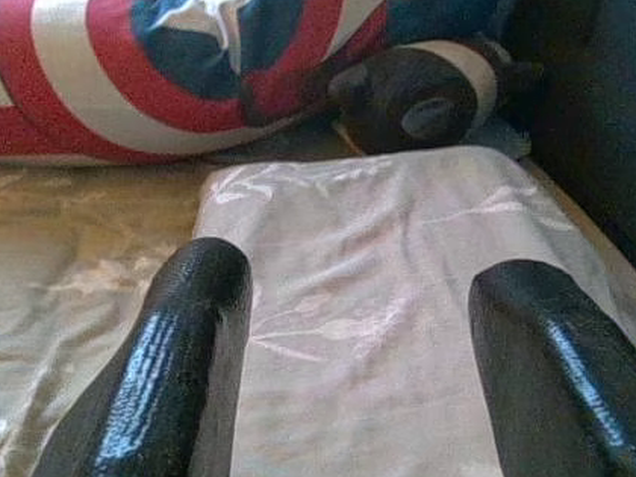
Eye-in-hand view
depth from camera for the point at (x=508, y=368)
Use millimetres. 90
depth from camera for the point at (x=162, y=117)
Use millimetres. 706
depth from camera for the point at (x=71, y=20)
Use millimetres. 677
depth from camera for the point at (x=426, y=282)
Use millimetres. 498
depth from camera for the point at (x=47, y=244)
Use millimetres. 671
